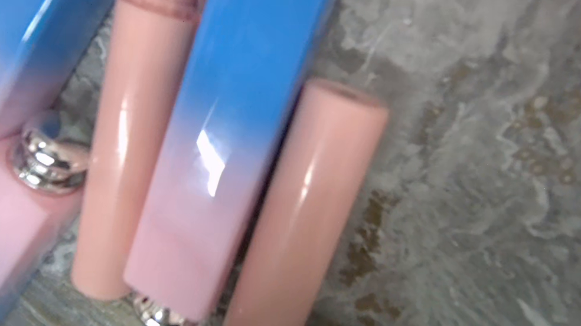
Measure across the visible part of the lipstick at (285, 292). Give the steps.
Physical span ~ 1.6 cm
Endpoints: (239, 276), (314, 302)
Apparent span = sqrt((314 - 239)**2 + (302 - 276)**2) = 79 px
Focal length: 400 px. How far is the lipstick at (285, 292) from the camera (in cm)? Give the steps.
Distance from the camera = focal length * physical span / apparent span = 400 * 1.6 / 79 = 8.1 cm
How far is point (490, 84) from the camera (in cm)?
7.5
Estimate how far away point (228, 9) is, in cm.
6.7
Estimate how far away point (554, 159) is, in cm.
7.5
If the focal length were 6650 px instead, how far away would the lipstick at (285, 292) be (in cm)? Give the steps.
Distance from the camera = focal length * physical span / apparent span = 6650 * 1.6 / 79 = 134.7 cm
